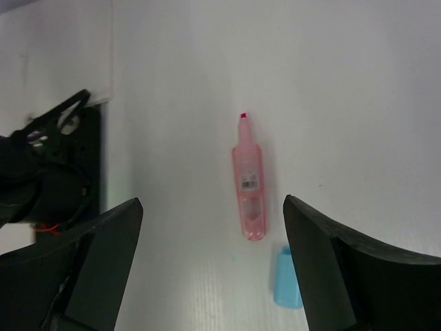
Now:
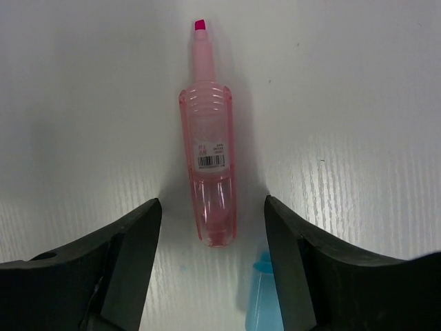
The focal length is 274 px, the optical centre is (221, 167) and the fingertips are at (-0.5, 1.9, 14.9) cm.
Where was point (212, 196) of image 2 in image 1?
[250, 206]
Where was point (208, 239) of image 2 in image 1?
[248, 234]
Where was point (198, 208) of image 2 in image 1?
[242, 214]
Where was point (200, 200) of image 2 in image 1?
[243, 209]
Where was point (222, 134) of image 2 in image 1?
[255, 169]
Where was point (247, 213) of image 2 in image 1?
[273, 219]
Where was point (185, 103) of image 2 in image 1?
[235, 154]
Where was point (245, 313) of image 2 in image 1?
[274, 292]
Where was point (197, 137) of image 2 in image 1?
[241, 172]
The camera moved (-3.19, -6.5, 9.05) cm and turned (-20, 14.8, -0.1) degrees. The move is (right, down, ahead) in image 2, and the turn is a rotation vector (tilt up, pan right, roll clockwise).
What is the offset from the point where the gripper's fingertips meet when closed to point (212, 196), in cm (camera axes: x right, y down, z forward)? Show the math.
Match in image 1: (250, 206)
Lens distortion: small
With the camera's turn undone = (250, 206) rotated by (20, -14.8, 0.1) degrees = (178, 109)
Parallax in y = 109 − 196 = -87 px
Pixels from centre = 109 − 167 = -58 px
Depth = (focal length × move down − pixels from centre × move ahead) ÷ parallax = (274 × (-6.5) − (-58) × 9.05) ÷ (-87) = (-1781 − (-524.9)) ÷ (-87) = -1256.1 ÷ (-87) = 14.4 cm
Right of the camera = (x − centre x) × depth ÷ focal length = (212 − 221) × 14.4 ÷ 274 = -0.5 cm
Down from the camera = (y − centre y) × depth ÷ focal length = (196 − 167) × 14.4 ÷ 274 = 1.5 cm
Offset = (right, down, depth) − fingertips = (-0.5, 1.5, 14.4) − (-0.5, 1.9, 14.9) = (0.0, -0.4, -0.5) cm
Between the fingers? yes
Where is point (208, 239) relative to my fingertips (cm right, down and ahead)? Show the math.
Match in image 1: (248, 234)
Lens distortion: small
With the camera's turn undone = (248, 234) rotated by (20, -14.8, 0.1) degrees = (176, 137)
Parallax in y = 137 − 239 = -102 px
Pixels from centre = 137 − 167 = -30 px
Depth = (focal length × move down − pixels from centre × move ahead) ÷ parallax = (274 × (-6.5) − (-30) × 9.05) ÷ (-102) = (-1781 − (-271.5)) ÷ (-102) = -1509.5 ÷ (-102) = 14.8 cm
Right of the camera = (x − centre x) × depth ÷ focal length = (208 − 221) × 14.8 ÷ 274 = -0.7 cm
Down from the camera = (y − centre y) × depth ÷ focal length = (239 − 167) × 14.8 ÷ 274 = 3.9 cm
Offset = (right, down, depth) − fingertips = (-0.7, 3.9, 14.8) − (-0.5, 1.9, 14.9) = (-0.2, 2.0, -0.1) cm
Between the fingers? maybe
